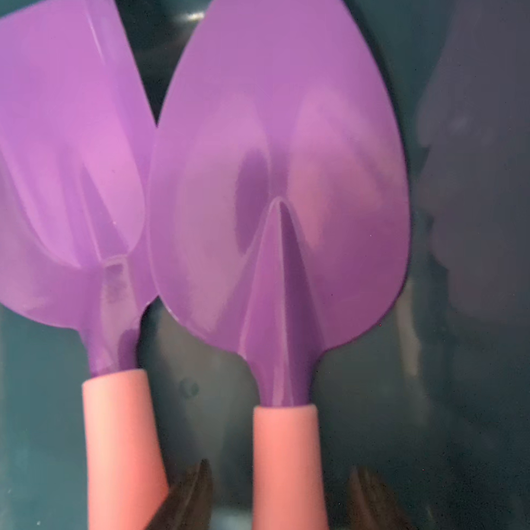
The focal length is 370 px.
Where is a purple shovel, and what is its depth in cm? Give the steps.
Position in the image: (281, 198)
Endpoints: (154, 270), (404, 270)
Span in the image = 404 − 154 = 250 px
True span ≈ 7.0 cm
Depth = focal length × true span / span in the image = 370 × 7.0 / 250 = 10.4 cm
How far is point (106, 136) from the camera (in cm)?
10.4
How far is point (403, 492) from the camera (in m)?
0.098
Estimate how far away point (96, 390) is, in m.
0.100
